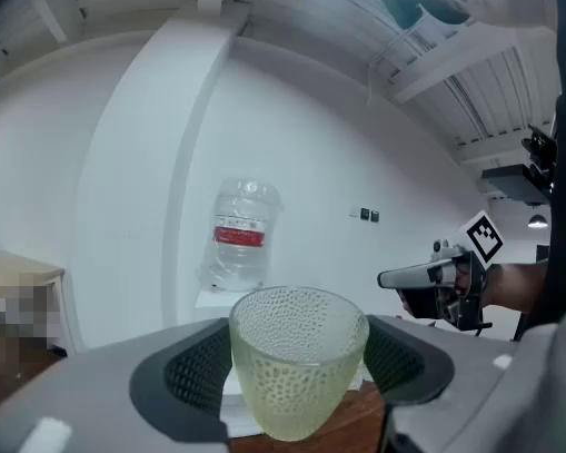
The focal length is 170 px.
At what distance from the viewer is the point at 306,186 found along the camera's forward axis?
119.0 centimetres

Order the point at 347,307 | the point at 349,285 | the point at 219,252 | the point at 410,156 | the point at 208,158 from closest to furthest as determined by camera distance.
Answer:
the point at 347,307, the point at 219,252, the point at 208,158, the point at 349,285, the point at 410,156

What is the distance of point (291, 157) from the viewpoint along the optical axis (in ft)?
3.805

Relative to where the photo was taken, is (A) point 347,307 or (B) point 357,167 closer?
(A) point 347,307

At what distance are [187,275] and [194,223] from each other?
0.972ft

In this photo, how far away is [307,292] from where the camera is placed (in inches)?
3.97

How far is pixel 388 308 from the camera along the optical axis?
1.397 metres

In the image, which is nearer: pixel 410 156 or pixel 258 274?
pixel 258 274

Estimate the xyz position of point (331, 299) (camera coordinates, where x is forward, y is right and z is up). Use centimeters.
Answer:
(9.6, 3.0, -4.6)

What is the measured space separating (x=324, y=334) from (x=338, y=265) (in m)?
1.234

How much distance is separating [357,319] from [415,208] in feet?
7.143

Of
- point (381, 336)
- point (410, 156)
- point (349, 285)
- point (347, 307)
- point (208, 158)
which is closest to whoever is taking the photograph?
point (381, 336)

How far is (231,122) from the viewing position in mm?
1007

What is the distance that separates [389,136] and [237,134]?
1631 mm

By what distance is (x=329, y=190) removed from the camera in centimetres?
125.9

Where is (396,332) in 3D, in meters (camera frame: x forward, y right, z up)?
(0.057, 0.050, -0.047)

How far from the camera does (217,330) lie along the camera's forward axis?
67 mm

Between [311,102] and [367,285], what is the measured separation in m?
1.656

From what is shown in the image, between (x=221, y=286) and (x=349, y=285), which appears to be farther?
(x=349, y=285)

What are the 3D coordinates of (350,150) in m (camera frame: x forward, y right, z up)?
(1.360, 0.591, 0.680)

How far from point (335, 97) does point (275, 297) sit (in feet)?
6.038

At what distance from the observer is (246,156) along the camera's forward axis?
3.409ft

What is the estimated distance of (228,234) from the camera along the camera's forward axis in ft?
1.943
